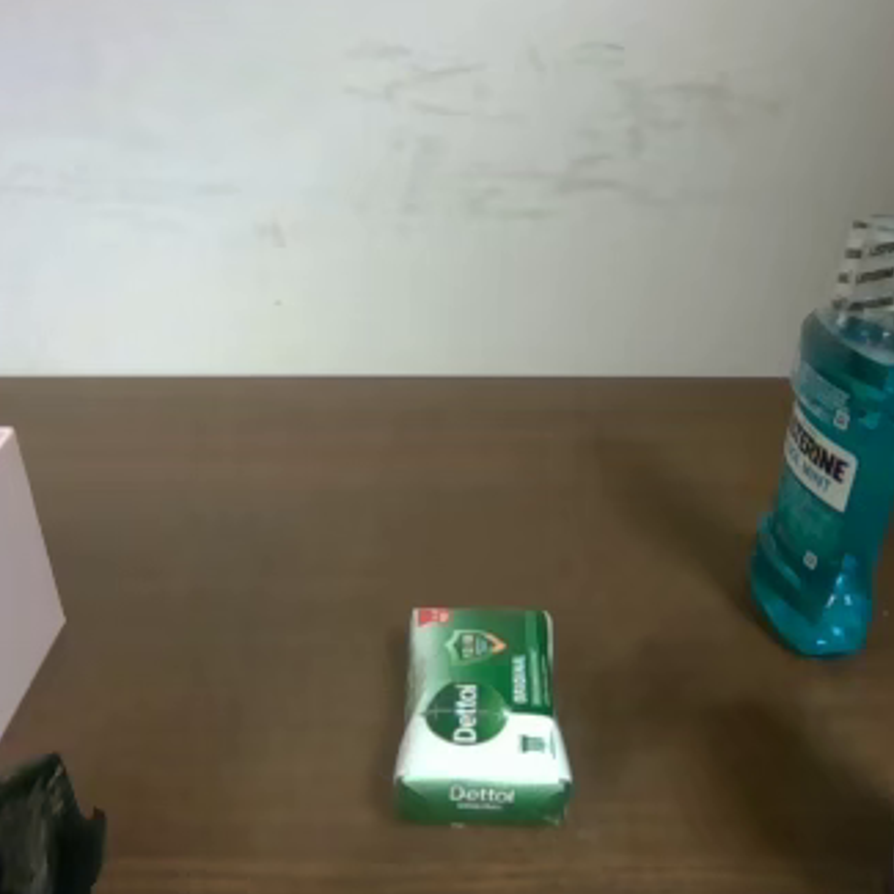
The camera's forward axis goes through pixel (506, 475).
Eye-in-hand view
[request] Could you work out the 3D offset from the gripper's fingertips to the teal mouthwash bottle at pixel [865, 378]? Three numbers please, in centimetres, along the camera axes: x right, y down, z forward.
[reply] (13.2, -7.1, 23.3)
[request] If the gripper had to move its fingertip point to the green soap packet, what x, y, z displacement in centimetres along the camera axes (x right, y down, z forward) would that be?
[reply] (-0.8, 6.0, 19.1)
